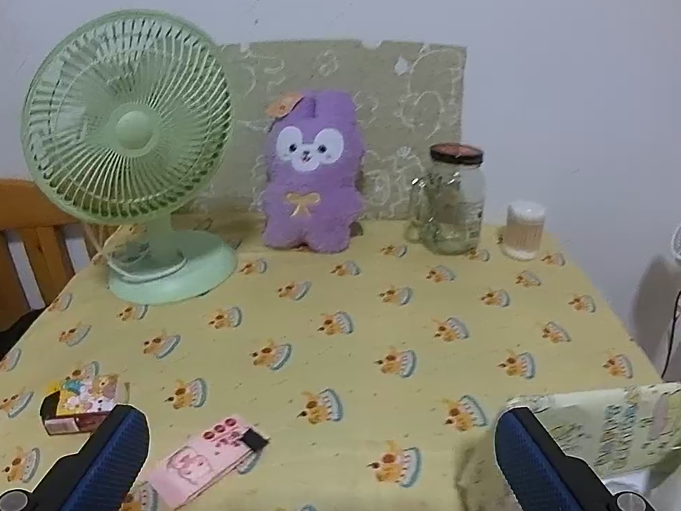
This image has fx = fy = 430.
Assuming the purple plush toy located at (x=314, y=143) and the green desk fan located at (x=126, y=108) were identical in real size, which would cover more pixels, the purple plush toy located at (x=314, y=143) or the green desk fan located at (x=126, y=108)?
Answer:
the green desk fan
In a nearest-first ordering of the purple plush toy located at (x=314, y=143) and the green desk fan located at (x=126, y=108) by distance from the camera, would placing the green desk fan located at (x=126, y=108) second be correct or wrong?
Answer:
wrong
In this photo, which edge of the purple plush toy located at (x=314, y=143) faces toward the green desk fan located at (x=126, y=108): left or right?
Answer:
left
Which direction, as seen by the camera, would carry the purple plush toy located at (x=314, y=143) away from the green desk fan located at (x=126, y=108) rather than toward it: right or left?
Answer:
right
